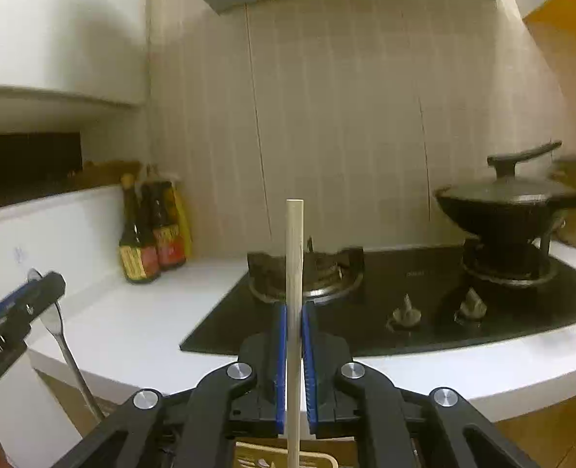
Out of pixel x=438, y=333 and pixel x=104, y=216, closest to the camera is pixel x=438, y=333.
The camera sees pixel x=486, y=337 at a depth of 29.6 cm.
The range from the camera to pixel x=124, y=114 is 82.9 cm.
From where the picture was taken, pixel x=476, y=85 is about 63.8 cm away.
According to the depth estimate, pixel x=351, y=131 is 74.4 cm from the camera.
